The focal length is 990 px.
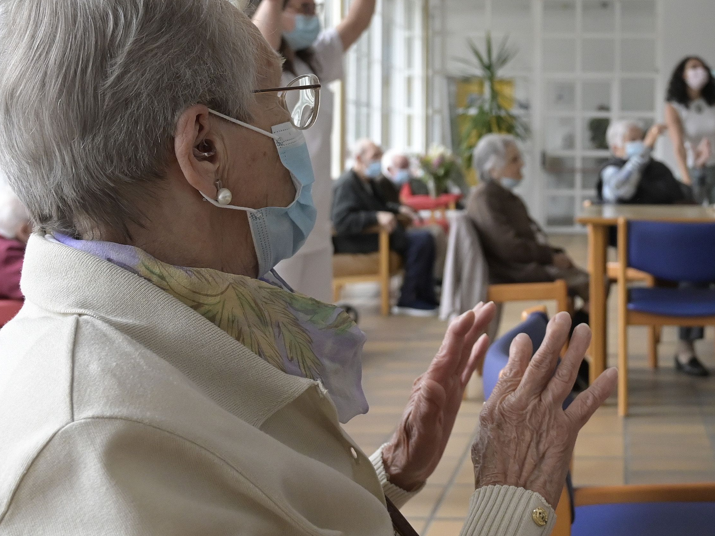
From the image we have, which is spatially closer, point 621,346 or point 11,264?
point 11,264

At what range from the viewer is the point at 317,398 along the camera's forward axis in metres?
0.94

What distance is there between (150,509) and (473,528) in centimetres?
38

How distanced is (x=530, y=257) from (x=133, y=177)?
3.69m

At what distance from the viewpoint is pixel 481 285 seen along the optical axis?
442cm

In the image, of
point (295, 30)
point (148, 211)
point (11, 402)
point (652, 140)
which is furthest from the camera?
point (652, 140)

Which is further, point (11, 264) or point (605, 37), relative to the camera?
point (605, 37)

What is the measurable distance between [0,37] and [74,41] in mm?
95

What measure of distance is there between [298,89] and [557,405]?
1.45 ft

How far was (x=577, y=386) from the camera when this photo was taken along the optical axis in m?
4.21

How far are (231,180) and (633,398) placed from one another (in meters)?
3.60

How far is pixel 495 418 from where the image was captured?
3.47 ft

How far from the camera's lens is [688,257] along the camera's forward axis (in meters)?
3.90

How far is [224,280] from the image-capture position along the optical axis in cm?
95

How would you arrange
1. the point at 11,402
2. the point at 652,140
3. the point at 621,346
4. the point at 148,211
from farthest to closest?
the point at 652,140, the point at 621,346, the point at 148,211, the point at 11,402

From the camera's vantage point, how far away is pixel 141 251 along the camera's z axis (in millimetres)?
926

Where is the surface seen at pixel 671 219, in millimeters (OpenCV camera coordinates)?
(1339, -207, 4167)

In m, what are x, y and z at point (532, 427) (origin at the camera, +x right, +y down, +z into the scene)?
(0.19, 0.17, 1.05)

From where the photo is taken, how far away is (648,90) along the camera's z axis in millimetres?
13734

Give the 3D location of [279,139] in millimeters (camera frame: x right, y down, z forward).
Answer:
(-82, -136, 1053)

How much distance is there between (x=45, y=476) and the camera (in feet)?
2.43

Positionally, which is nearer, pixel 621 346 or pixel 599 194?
pixel 621 346

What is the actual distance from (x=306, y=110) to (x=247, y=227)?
0.53 feet
